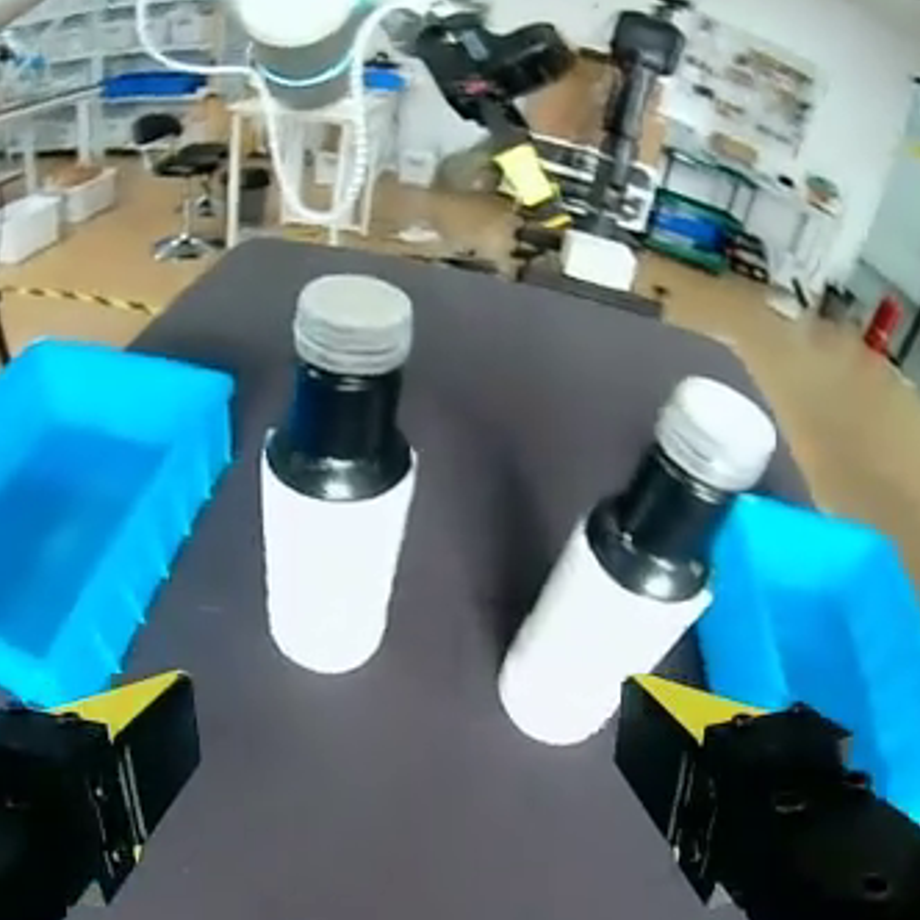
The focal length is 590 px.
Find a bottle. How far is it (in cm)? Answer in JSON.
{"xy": [622, 594], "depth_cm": 21.1}
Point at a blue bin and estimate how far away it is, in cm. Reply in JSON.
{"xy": [18, 550], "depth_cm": 29.6}
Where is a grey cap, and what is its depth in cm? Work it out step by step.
Pixel: (350, 317)
Edges: (295, 325), (411, 325)
Size in pixels = 411 − 295 = 116 px
Real size ≈ 3.8 cm
Distance = focal length × real size ÷ size in pixels = 590 × 3.8 ÷ 116 = 19.3 cm
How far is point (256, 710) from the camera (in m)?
0.272
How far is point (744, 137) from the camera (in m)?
3.333
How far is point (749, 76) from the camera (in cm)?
301.3
